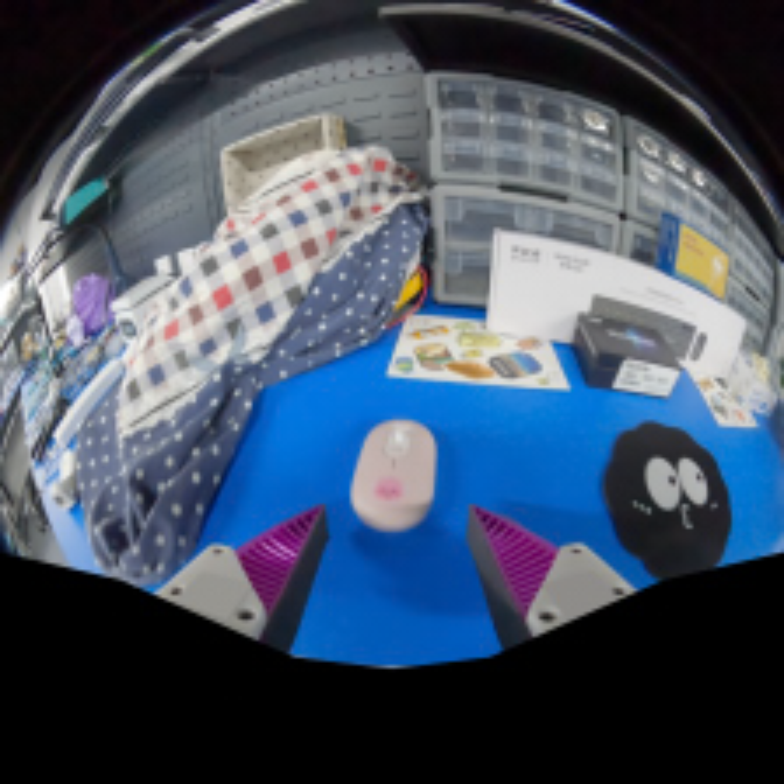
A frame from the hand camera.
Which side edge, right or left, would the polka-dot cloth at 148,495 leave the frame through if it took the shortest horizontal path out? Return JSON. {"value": "left"}
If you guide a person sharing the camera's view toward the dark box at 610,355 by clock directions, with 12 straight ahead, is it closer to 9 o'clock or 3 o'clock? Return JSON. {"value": "3 o'clock"}
